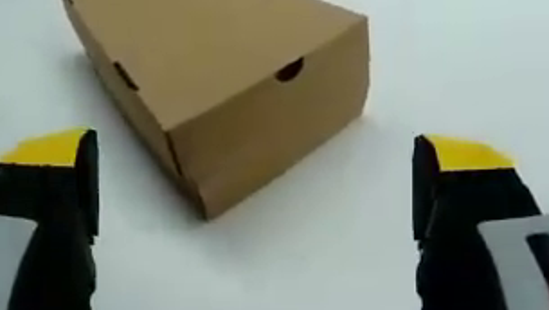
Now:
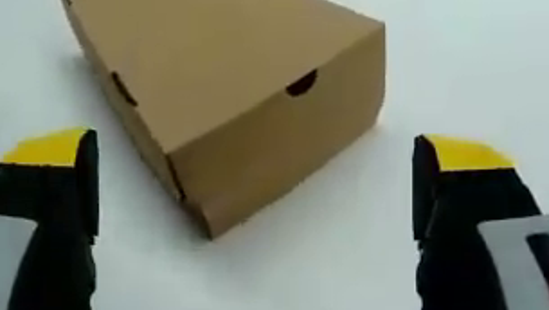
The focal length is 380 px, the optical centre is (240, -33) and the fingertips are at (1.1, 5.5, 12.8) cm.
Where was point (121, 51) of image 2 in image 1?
[122, 43]
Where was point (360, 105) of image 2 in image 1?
[346, 94]
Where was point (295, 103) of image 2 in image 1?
[284, 88]
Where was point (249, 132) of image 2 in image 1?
[241, 114]
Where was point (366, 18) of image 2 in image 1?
[350, 13]
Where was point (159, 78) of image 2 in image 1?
[159, 67]
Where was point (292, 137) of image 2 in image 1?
[281, 121]
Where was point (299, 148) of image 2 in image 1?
[288, 132]
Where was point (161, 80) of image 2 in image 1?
[161, 69]
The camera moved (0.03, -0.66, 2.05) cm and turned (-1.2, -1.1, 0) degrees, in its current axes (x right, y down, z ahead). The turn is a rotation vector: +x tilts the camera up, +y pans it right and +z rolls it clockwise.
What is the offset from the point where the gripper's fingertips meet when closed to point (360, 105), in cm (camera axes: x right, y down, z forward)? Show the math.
Match in image 1: (346, 94)
Lens distortion: too large to triangulate
Depth by eye ≈ 23.1 cm
Right of the camera ≈ 8.0 cm
Down from the camera ≈ 9.1 cm
Offset = (right, down, depth) − fingertips = (8.0, 9.1, 23.1) − (1.1, 5.5, 12.8) = (6.9, 3.6, 10.3) cm
Between the fingers? no
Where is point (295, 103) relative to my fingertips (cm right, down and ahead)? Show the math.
Match in image 1: (284, 88)
Lens distortion: too large to triangulate
Depth by eye ≈ 19.2 cm
Right of the camera ≈ 3.0 cm
Down from the camera ≈ 7.2 cm
Offset = (right, down, depth) − fingertips = (3.0, 7.2, 19.2) − (1.1, 5.5, 12.8) = (1.9, 1.7, 6.4) cm
Between the fingers? no
